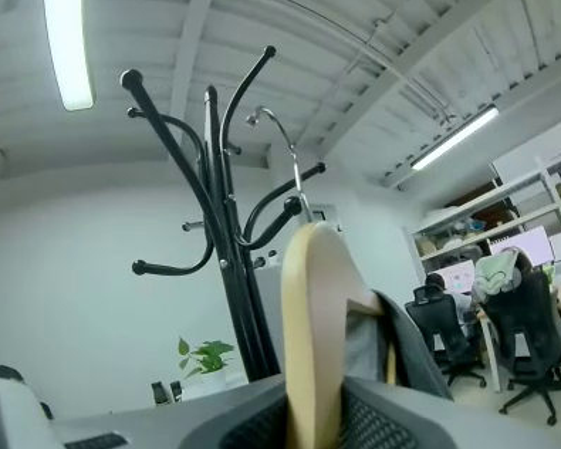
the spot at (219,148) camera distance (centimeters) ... 37.6
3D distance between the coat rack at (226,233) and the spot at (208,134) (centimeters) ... 20.9
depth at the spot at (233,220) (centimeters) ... 30.6
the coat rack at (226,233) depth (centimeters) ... 29.5
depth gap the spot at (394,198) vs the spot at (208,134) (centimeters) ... 270.4
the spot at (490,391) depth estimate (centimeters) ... 90.9
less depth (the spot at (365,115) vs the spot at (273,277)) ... spot at (273,277)
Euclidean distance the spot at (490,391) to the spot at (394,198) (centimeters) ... 283.9
